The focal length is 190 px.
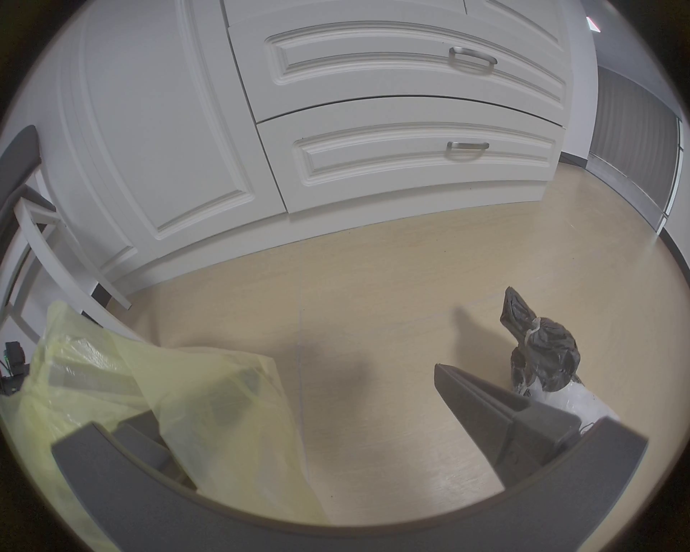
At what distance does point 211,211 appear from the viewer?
333 mm

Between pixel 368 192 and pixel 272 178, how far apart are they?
0.629ft

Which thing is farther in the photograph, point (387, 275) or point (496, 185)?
point (496, 185)

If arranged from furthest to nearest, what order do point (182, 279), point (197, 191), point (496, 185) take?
point (182, 279)
point (496, 185)
point (197, 191)

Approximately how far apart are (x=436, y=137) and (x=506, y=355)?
1.275ft

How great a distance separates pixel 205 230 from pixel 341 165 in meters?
0.330

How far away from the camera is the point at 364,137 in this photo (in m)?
0.280

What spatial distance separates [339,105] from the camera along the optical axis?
23.5 cm

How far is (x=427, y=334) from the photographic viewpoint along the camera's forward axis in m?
0.245

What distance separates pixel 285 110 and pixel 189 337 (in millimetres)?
452

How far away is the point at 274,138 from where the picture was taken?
0.849 feet

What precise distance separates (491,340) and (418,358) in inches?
4.45

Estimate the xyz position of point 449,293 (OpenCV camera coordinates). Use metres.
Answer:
(0.171, 0.027, 0.281)

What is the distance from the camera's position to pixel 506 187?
1.248 feet

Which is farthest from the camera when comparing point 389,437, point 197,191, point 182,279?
point 182,279

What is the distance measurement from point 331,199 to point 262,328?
278 mm

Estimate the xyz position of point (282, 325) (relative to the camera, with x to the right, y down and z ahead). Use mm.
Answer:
(-103, 80, 293)

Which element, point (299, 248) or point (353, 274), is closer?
point (353, 274)

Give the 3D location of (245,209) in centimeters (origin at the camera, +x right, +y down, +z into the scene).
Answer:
(-20.7, -13.9, 34.7)

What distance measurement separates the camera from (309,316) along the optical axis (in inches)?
11.72

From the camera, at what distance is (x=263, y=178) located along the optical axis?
0.308 m

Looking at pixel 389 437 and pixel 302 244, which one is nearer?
pixel 389 437

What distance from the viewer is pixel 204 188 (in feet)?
0.960
